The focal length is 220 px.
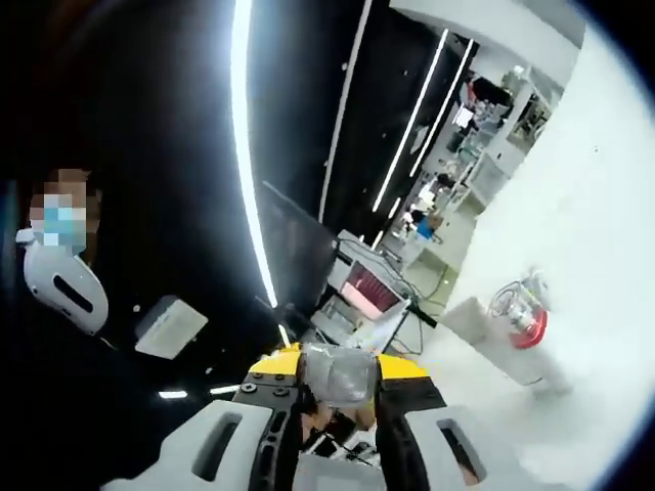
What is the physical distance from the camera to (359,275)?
0.824 meters

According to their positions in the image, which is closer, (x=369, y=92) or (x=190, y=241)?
(x=190, y=241)

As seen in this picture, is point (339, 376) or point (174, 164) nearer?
point (339, 376)

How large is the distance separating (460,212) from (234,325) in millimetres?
4404

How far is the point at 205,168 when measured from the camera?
5.562 feet

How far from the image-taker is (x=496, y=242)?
60.8cm

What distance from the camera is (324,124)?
8.737 feet

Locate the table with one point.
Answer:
[604,215]

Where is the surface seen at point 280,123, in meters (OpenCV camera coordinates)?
(-0.699, -1.544, 2.126)

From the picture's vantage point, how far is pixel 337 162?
11.692 feet

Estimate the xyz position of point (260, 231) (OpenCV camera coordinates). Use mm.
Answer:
(-953, -277, 2445)

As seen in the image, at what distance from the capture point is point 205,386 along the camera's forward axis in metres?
3.903

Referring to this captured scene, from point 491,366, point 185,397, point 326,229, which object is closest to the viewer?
point 491,366

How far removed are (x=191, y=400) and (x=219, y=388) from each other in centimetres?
90.4

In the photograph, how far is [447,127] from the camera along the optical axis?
4.455m

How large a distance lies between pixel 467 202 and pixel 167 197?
3230mm

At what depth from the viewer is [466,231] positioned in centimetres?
241.7

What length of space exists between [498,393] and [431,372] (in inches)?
10.70
